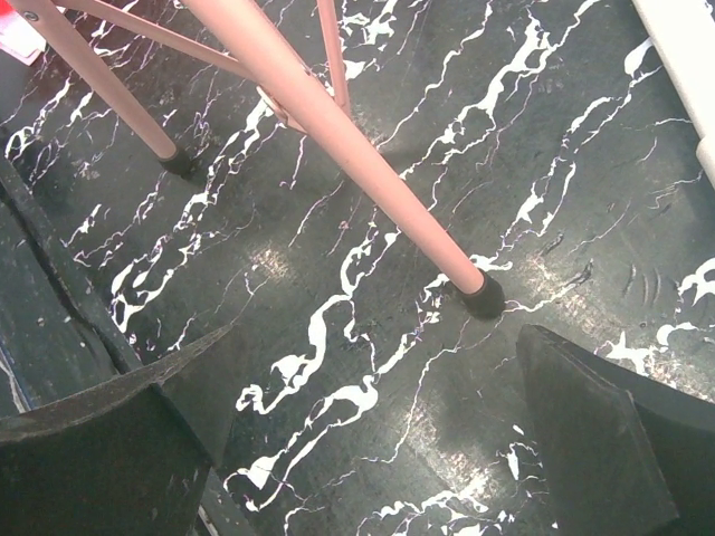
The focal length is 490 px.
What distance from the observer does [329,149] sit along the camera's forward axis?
0.16 metres

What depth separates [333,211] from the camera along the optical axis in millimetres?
304

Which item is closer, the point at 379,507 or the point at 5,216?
the point at 379,507

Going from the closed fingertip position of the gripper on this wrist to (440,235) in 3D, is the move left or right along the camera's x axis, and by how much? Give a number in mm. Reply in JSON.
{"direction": "right", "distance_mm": 27}

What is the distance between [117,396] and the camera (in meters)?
0.09

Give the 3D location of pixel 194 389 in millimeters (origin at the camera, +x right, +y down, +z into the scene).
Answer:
(-37, 28, 112)

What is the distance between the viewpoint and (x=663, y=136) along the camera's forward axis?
0.776ft

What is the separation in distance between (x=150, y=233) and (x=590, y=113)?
0.30 metres

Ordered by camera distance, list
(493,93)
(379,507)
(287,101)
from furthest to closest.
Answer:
(493,93) > (379,507) > (287,101)

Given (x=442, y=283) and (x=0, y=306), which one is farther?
(x=0, y=306)

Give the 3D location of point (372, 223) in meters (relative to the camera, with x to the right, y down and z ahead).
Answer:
(0.010, -0.026, 0.291)

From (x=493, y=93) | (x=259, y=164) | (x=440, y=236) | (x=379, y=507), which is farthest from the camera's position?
(x=259, y=164)

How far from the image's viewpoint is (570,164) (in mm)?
252

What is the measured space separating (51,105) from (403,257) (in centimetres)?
36.7

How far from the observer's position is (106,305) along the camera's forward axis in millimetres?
364

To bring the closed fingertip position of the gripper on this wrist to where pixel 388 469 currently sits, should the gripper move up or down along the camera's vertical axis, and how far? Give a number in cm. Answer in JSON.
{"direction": "down", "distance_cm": 8.6}

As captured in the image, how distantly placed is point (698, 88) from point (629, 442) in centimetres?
21.0

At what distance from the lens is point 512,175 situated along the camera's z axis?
0.26 metres

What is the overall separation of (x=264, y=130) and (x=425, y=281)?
16.2 centimetres

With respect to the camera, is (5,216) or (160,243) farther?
(5,216)

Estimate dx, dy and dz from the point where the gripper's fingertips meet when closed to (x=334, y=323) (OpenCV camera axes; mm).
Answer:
(-20, 12, 137)

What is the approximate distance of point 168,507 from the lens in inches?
3.86

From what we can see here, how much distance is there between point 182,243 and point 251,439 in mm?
144

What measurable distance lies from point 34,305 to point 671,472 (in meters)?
0.45

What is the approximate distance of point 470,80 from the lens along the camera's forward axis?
0.29 metres

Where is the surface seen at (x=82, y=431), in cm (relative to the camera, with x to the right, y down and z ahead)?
(-4.0, 2.4, 7.3)

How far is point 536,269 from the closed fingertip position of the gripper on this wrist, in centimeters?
13.2
